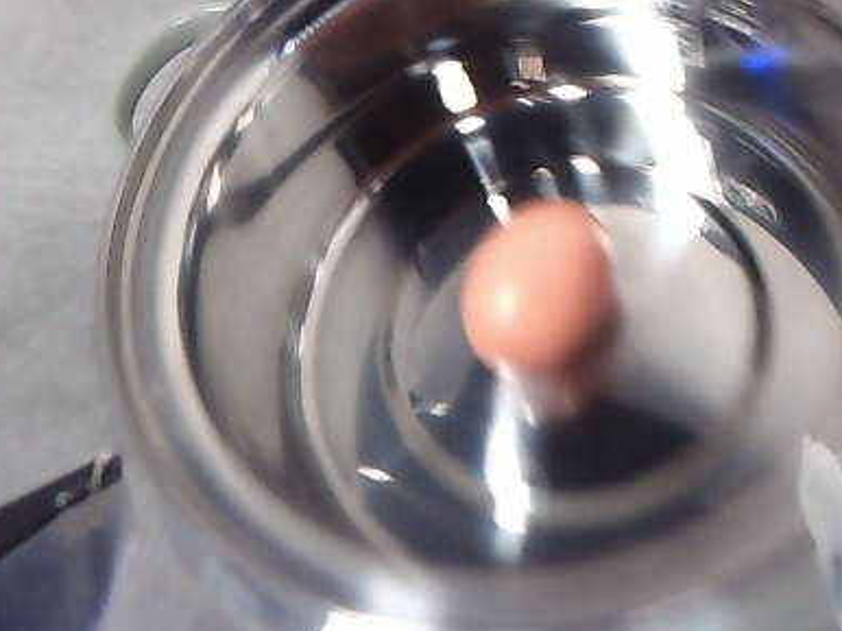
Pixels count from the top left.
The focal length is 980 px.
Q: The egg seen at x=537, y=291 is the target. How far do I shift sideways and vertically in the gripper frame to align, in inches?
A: To line the gripper up with the egg seen at x=537, y=291 in its own frame, it should move 0.7 in to the right and 1.2 in down.
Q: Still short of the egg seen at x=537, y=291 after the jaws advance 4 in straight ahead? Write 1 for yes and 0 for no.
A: 1
